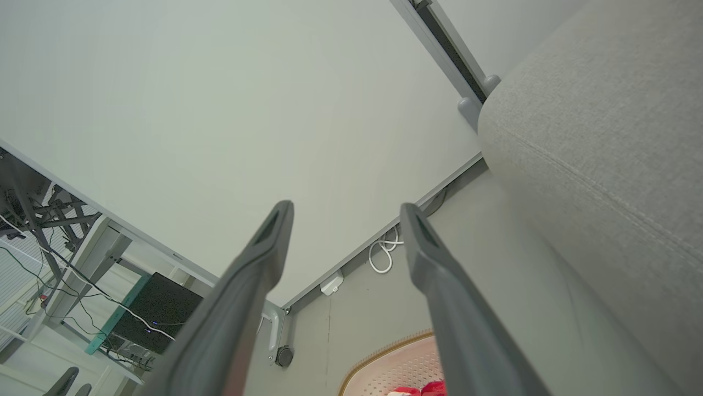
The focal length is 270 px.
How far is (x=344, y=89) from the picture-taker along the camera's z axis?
665mm

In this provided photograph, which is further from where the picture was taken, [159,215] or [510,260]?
[159,215]

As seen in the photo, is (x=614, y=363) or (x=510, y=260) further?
(x=510, y=260)

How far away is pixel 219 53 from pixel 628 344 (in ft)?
3.06

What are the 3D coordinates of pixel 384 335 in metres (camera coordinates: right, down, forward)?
(0.094, 0.369, 0.712)

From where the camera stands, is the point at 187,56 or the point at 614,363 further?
the point at 187,56

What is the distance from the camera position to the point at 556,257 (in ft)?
1.71

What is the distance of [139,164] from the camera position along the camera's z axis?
2.419 ft

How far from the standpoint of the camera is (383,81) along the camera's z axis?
2.165 ft

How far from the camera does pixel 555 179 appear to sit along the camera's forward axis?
26.5 centimetres

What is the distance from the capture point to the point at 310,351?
2.915 feet

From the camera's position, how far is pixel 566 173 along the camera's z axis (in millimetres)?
250

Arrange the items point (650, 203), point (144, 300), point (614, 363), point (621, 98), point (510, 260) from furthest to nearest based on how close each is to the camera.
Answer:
1. point (144, 300)
2. point (510, 260)
3. point (614, 363)
4. point (621, 98)
5. point (650, 203)

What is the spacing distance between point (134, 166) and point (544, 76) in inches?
37.07

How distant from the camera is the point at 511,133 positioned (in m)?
0.34

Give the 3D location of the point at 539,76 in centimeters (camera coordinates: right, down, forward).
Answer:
(24.2, -15.3, 33.4)

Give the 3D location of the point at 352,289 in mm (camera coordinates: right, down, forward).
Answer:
(11, 321, 935)

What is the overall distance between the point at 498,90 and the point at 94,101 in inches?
35.75

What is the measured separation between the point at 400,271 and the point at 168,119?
765 millimetres

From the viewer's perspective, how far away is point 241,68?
0.63 m

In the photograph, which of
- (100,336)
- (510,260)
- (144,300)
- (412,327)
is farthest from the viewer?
(144,300)

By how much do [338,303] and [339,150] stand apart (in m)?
0.54

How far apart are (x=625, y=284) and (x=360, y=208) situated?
26.03 inches
